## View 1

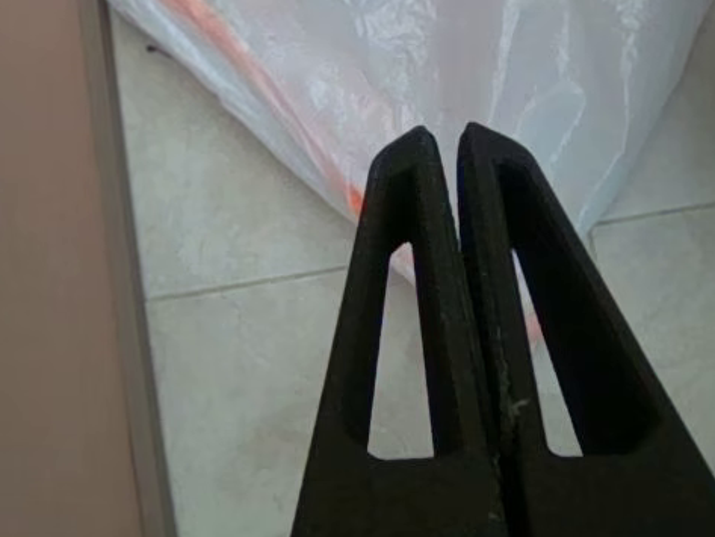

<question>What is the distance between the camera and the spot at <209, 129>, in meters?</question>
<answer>Its depth is about 0.694 metres.</answer>
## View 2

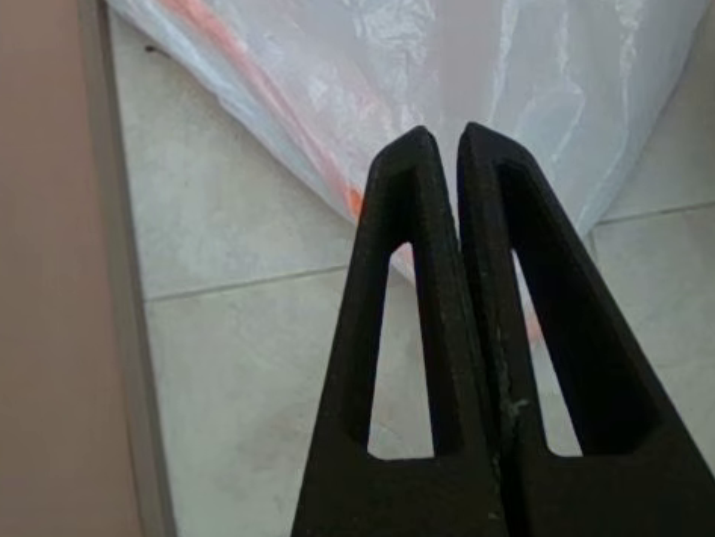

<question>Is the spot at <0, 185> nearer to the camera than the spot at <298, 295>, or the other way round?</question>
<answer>The nearer one is the spot at <0, 185>.</answer>
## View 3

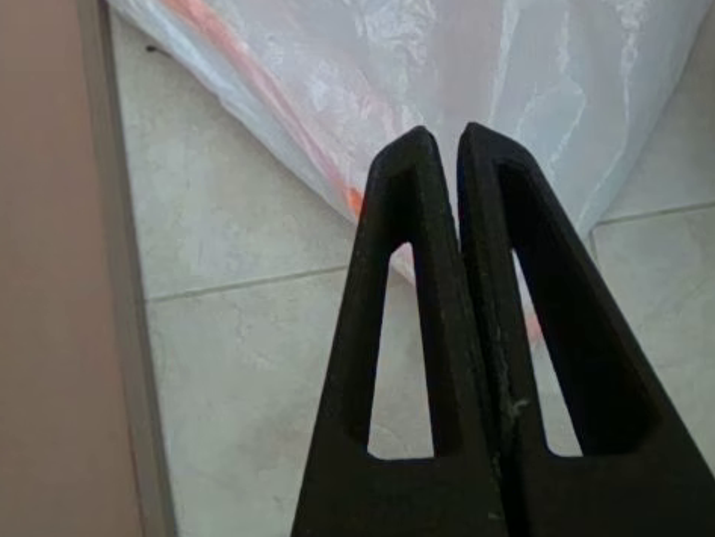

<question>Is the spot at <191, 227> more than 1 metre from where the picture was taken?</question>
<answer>Nope.</answer>
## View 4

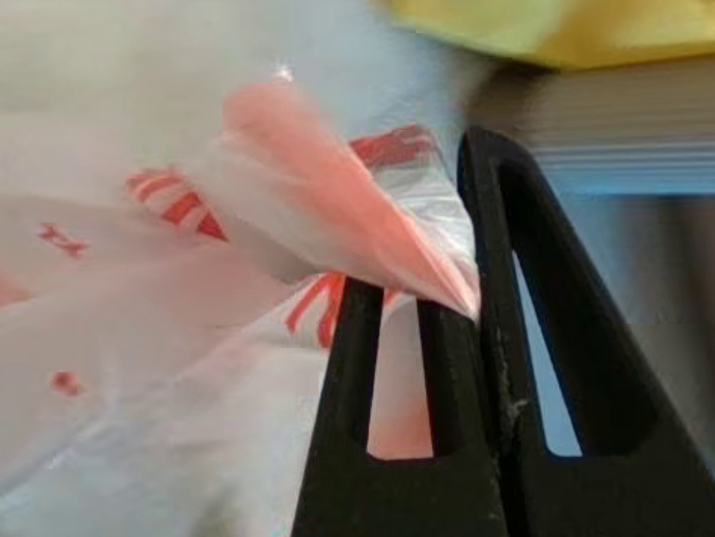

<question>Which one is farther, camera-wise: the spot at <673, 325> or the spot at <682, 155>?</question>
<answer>The spot at <673, 325> is farther.</answer>
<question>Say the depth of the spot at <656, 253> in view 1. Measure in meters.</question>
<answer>Maybe 0.648 metres.</answer>
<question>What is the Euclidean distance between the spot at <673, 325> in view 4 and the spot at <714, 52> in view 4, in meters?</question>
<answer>Just about 0.623 metres.</answer>
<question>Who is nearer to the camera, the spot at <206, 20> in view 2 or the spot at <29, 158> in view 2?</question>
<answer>It looks like the spot at <29, 158> in view 2 is nearer.</answer>
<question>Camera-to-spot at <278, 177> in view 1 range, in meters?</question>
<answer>It's roughly 0.685 metres from the lens.</answer>
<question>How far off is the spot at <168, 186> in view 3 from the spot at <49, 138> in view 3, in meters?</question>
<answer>It's about 0.147 metres.</answer>
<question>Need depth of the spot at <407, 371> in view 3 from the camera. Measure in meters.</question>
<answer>Maybe 0.641 metres.</answer>
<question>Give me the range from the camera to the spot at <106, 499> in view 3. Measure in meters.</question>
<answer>About 0.538 metres from the camera.</answer>
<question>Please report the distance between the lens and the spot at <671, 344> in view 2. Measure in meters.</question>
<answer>Depth: 0.642 metres.</answer>
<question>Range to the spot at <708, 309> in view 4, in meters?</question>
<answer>Estimated at 1.423 metres.</answer>
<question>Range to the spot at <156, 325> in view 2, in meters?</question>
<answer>Roughly 0.669 metres.</answer>
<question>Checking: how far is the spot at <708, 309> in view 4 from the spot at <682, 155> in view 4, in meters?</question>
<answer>Around 0.588 metres.</answer>
